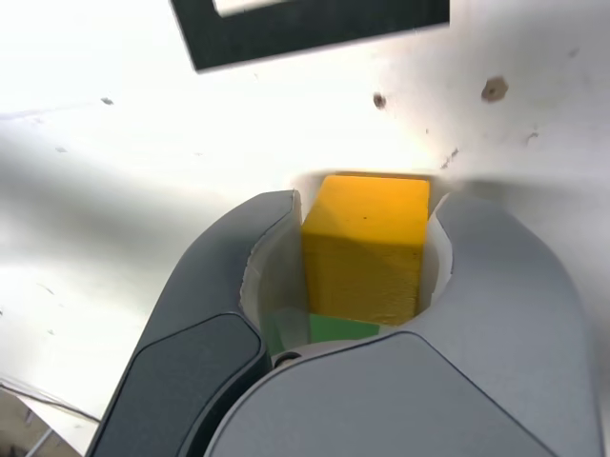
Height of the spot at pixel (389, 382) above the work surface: 108 mm
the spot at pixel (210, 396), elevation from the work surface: 114 mm
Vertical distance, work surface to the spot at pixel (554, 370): 99 mm
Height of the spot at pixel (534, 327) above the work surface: 91 mm
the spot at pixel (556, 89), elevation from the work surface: 0 mm
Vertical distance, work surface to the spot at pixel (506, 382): 103 mm
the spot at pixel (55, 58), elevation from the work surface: 0 mm
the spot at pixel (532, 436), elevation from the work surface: 111 mm
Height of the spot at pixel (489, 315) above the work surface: 90 mm
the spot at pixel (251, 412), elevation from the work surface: 117 mm
